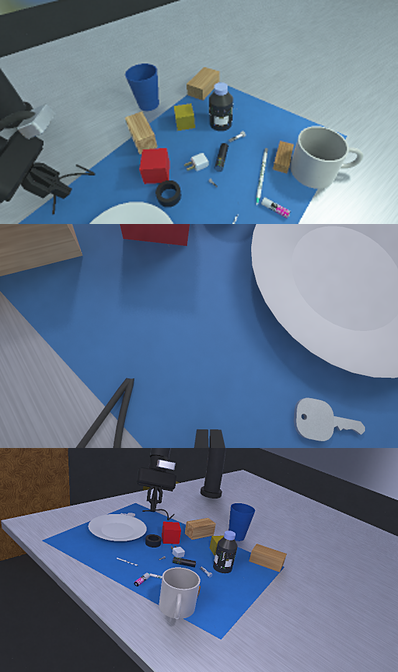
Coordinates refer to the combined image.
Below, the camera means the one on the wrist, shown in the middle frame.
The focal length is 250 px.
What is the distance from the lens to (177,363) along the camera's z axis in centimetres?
17.4

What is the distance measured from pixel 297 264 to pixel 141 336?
5.48 inches

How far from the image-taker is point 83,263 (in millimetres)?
188

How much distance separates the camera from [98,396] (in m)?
0.16

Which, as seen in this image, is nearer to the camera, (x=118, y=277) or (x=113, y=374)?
(x=113, y=374)

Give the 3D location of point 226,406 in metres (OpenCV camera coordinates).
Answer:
(0.019, 0.047, 0.169)

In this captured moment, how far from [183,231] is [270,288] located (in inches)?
3.04

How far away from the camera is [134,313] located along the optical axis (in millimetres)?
181

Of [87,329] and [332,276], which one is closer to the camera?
[87,329]

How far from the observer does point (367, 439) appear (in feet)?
0.57

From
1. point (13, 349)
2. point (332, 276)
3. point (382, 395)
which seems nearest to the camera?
point (13, 349)

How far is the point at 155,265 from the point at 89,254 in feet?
0.16

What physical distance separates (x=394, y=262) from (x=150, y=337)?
221 millimetres

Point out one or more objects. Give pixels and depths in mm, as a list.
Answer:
- plate (334, 290): 205 mm
- key (321, 420): 170 mm

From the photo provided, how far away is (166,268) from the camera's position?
196 millimetres

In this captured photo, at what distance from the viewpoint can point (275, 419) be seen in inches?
6.69

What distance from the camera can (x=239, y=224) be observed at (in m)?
0.22

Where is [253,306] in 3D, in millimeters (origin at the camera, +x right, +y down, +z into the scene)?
(42, -22, 195)
